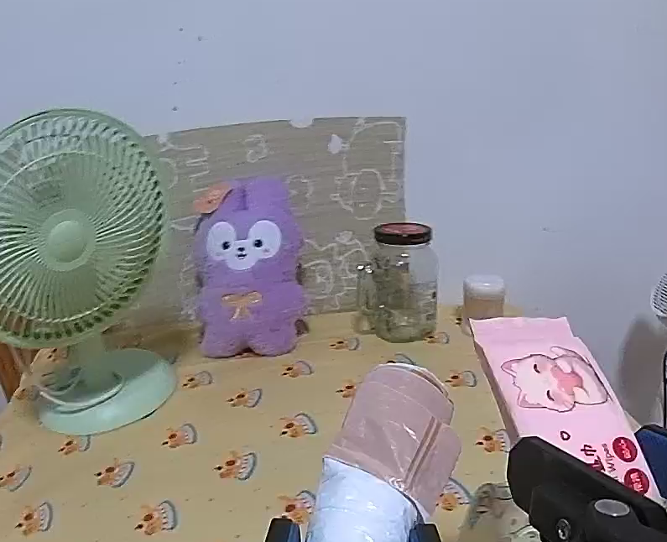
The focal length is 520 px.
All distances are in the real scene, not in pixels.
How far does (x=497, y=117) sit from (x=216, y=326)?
0.49m

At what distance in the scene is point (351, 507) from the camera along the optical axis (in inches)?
4.11

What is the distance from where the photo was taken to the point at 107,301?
457 mm

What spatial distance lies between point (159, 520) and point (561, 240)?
705 mm

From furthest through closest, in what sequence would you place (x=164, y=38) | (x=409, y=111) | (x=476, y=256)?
(x=476, y=256), (x=409, y=111), (x=164, y=38)

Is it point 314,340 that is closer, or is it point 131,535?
point 131,535

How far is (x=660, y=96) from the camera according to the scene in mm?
729

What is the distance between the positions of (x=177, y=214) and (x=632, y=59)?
74.8 centimetres

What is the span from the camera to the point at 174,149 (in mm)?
664

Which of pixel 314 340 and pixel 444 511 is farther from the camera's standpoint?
pixel 314 340

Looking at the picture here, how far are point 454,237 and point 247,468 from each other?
476mm

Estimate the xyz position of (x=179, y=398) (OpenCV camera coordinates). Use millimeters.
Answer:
(-174, 136, 548)

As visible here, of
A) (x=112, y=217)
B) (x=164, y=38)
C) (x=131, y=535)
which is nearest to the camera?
(x=131, y=535)

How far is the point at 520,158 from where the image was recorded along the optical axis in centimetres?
73.5

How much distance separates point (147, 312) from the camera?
719 mm

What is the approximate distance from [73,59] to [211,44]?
0.616ft

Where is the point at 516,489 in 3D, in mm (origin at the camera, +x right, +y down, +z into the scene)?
(49, 56, 121)

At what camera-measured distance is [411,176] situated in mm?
724

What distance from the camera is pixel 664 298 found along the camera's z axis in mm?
701

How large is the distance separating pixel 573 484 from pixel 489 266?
2.311 feet

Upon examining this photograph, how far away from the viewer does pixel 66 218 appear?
1.300 ft

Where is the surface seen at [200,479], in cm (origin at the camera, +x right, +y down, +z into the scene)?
(-11.7, 17.6, 41.1)
